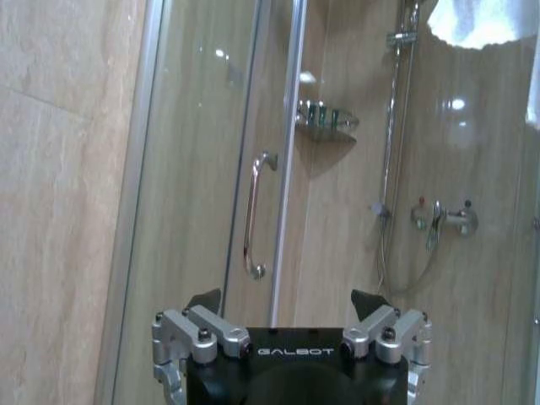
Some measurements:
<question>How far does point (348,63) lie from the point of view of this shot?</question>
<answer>approx. 128.4 centimetres</answer>
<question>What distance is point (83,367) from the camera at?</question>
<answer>approx. 64.3 centimetres</answer>
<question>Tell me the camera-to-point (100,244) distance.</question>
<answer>approx. 65.3 centimetres</answer>
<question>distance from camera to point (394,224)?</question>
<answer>approx. 107.5 centimetres</answer>
